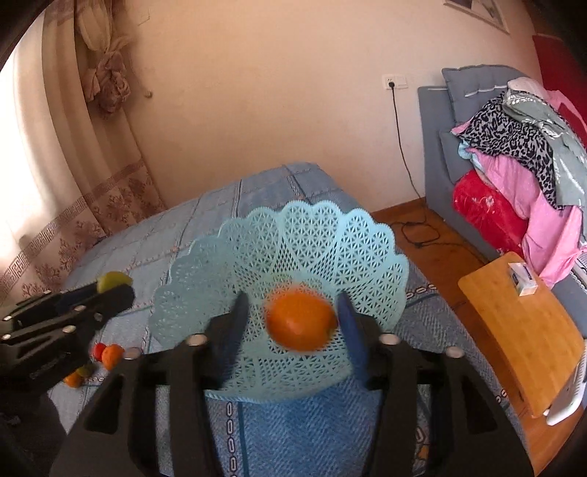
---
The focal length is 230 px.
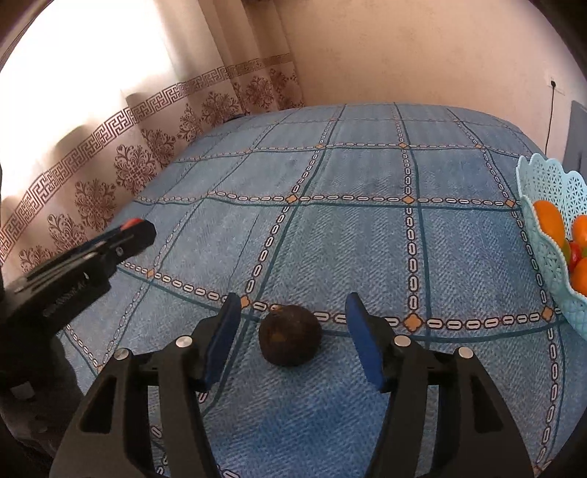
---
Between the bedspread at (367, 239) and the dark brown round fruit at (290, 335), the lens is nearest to the dark brown round fruit.
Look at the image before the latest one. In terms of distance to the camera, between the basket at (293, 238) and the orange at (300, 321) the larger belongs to the basket.
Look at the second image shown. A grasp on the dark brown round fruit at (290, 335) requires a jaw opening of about 3.8 cm.
